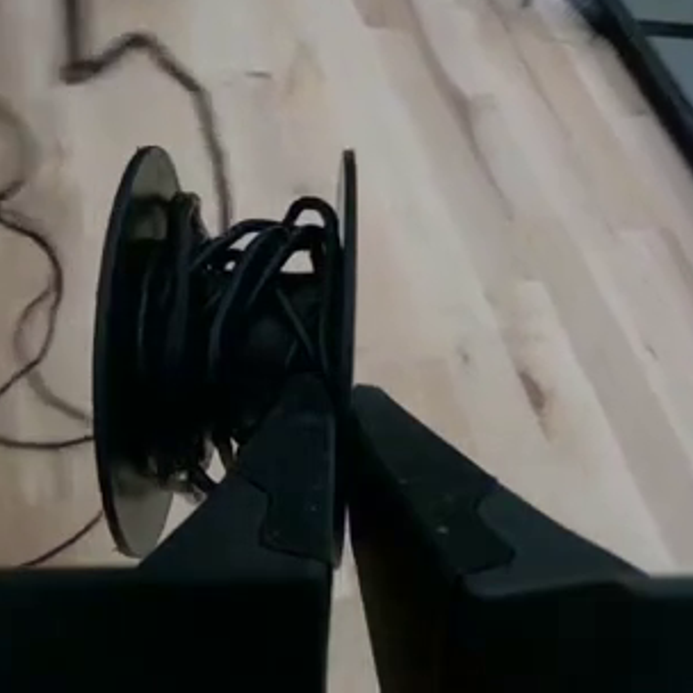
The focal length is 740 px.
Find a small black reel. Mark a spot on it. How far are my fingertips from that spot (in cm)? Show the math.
Where the fingertips would meet: pixel (341, 411), depth ≈ 10.9 cm
Small black reel: pixel (224, 308), depth ≈ 12.2 cm
Ahead = object depth - fingertip depth = 12.2 - 10.9 = 1.3 cm
Right of the fingertips ≈ -1.8 cm
Down from the fingertips ≈ -1.5 cm
Straight-line distance = √(ahead² + right² + down²) = √(1.3² + (-1.8)² + (-1.5)²) = 2.7 cm
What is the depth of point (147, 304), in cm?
12.2
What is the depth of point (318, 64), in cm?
50.3
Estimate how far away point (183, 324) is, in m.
0.121
